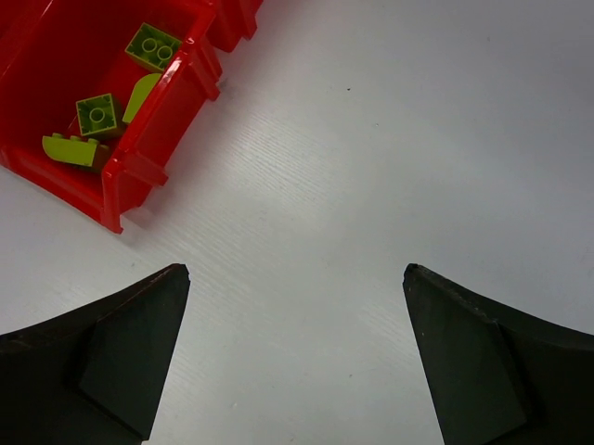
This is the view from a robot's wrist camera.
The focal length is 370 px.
Would lining up on the green brick at pixel 151,48 mean heading right? (yes/no) Answer: No.
Along the gripper's forward direction, how far do the fingertips have left to the green brick at pixel 151,48, in centimetres? Answer: 24.5
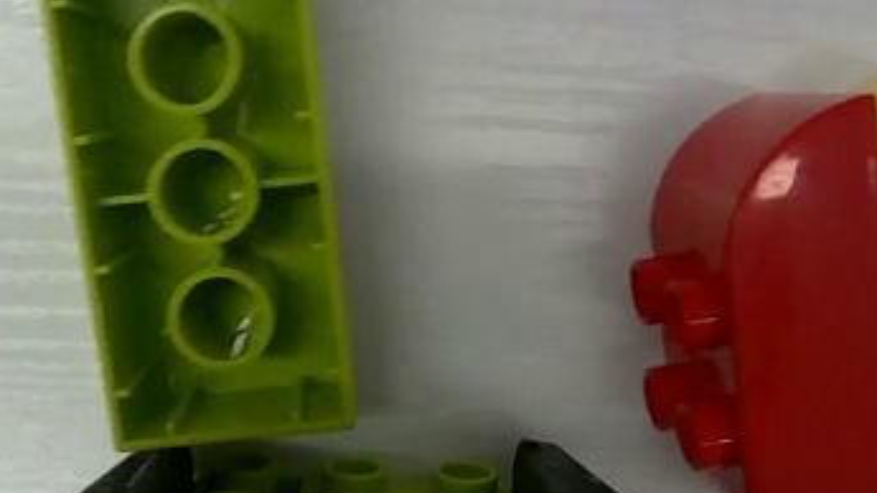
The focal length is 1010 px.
Would lining up on the lime-green lego at pixel 181,21 mean heading right? (yes/no) Answer: No.
Along the gripper's forward direction, how far do the fingertips have left to the lime-green lego at pixel 181,21, in centimetres? Answer: 2.5
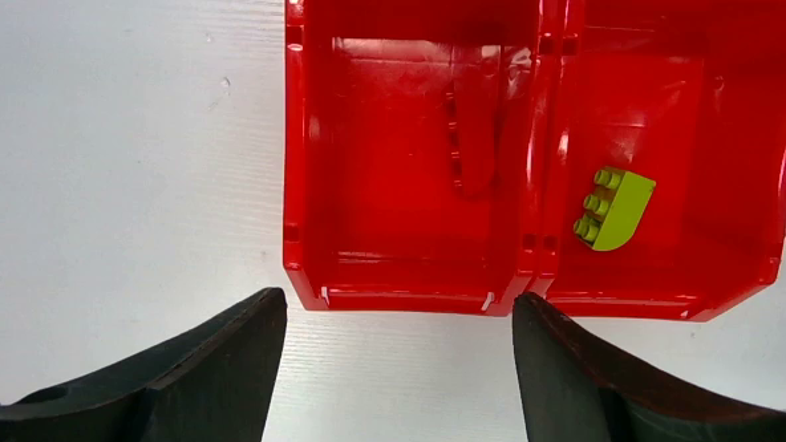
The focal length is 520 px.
Would lining up on the green lego mean heading right? (yes/no) Answer: Yes.
Along the gripper's forward direction, how far do the fingertips have left to the green lego, in centimetres? Answer: 11.6
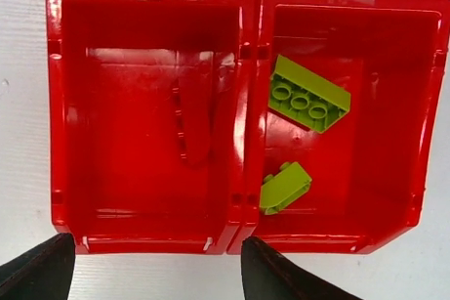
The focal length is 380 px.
Would lining up on the lime-green lego at pixel 304,96 mean heading right? (yes/no) Answer: Yes.
Along the gripper's forward direction, how far do the fingertips have left to the lime-green lego at pixel 304,96, in centimetres? Answer: 15.7
